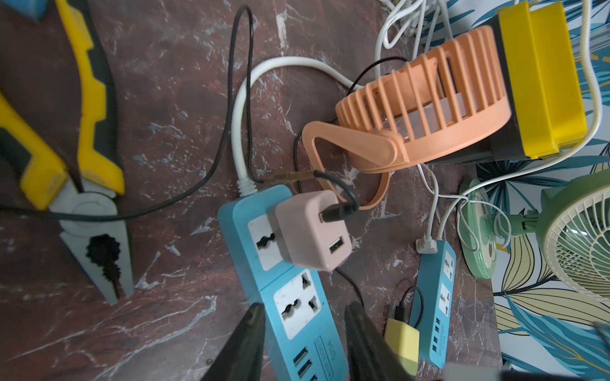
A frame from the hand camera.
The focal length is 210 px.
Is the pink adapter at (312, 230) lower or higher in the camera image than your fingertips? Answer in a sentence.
The pink adapter at (312, 230) is higher in the camera image.
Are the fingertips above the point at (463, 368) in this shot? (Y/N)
Y.
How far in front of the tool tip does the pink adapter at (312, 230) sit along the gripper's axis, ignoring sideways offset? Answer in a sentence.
The gripper's remaining advance to be level with the pink adapter at (312, 230) is 1.2 inches.
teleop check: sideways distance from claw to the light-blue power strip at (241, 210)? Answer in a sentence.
The off-center distance of the light-blue power strip at (241, 210) from the gripper centerline is 1.6 inches left.
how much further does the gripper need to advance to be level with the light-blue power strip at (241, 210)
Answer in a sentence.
The fingertips would come level with the light-blue power strip at (241, 210) after a forward move of 2.2 inches.
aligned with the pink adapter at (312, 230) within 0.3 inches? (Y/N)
N.
